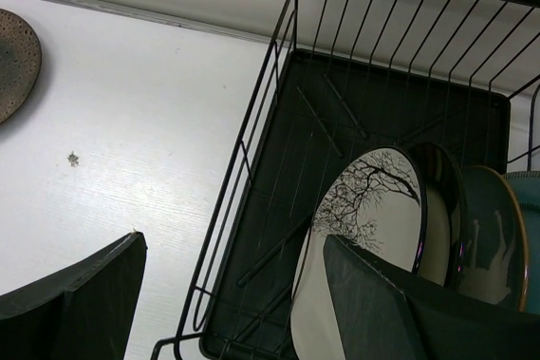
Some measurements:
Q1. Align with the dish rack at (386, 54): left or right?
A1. For the dish rack at (386, 54), it's right.

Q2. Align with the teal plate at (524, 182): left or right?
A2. For the teal plate at (524, 182), it's right.

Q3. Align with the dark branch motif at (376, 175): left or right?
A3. For the dark branch motif at (376, 175), it's right.

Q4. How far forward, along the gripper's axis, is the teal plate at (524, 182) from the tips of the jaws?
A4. It's 12.9 cm.

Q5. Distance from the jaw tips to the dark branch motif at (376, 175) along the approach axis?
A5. Around 15.7 cm forward.

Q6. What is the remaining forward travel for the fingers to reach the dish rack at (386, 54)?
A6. Something like 37.8 cm.

